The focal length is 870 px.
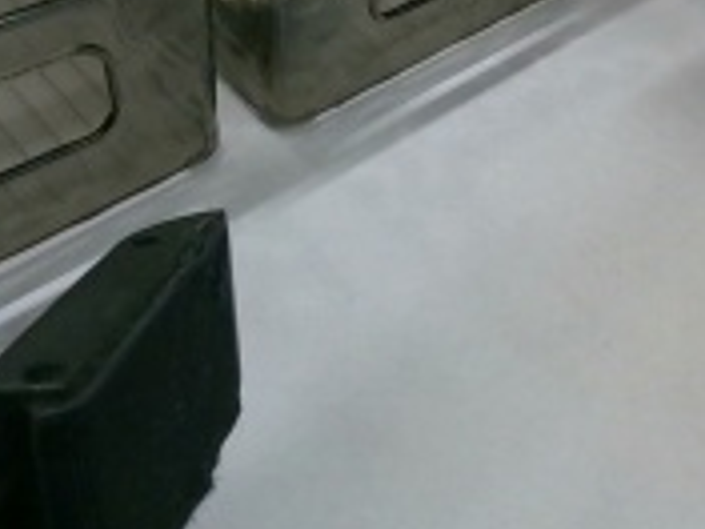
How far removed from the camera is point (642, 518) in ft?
0.71

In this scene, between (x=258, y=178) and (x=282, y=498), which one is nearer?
(x=282, y=498)

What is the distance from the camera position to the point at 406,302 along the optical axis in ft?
0.82

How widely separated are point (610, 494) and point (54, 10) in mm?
176

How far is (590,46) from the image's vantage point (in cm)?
32.0

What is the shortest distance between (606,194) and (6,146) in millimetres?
186

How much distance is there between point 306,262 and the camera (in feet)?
0.84

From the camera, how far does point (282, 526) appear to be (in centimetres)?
21.3

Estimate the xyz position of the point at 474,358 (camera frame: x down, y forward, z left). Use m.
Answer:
(0.026, 0.241, -0.035)

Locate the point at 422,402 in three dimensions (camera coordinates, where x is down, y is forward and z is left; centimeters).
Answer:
(3.6, 23.2, -1.9)

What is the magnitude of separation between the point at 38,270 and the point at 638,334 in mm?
169

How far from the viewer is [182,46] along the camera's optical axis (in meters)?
0.23

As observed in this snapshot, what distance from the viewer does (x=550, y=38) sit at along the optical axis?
0.32 meters

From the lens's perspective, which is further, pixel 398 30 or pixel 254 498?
pixel 398 30

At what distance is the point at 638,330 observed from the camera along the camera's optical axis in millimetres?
248

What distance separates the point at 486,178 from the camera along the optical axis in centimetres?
27.9

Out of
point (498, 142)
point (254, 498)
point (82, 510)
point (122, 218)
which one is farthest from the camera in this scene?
point (498, 142)

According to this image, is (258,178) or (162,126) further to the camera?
(258,178)

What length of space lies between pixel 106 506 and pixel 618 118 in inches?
10.37

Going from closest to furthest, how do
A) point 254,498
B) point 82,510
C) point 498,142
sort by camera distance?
point 82,510, point 254,498, point 498,142

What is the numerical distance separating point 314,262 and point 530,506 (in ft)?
0.30

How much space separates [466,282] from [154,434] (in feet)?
0.60

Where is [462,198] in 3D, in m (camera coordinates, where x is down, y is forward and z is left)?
(-0.021, 0.273, -0.036)
